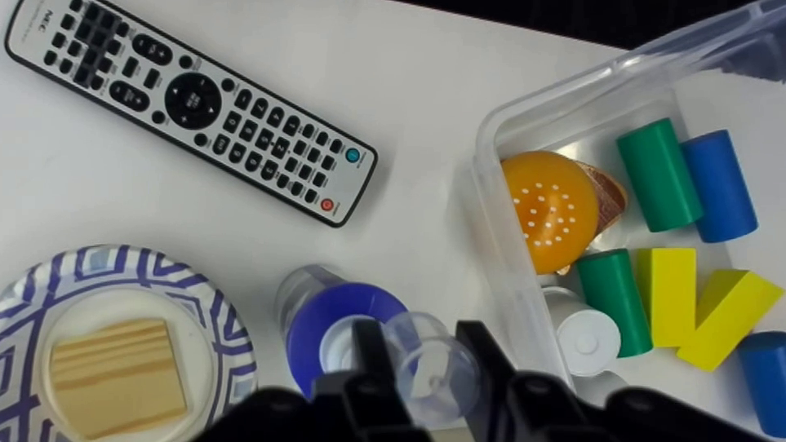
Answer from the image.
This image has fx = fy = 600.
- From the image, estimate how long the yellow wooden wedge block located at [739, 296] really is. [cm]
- 6.7 centimeters
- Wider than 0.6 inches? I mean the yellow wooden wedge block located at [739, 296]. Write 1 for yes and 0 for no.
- 1
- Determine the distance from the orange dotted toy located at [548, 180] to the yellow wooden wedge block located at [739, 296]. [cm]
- 15.5 centimeters
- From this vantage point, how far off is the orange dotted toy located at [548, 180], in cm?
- 33.8 centimeters
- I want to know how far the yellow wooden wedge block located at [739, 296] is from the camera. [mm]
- 376 millimeters
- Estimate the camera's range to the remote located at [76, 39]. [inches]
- 12.6 inches
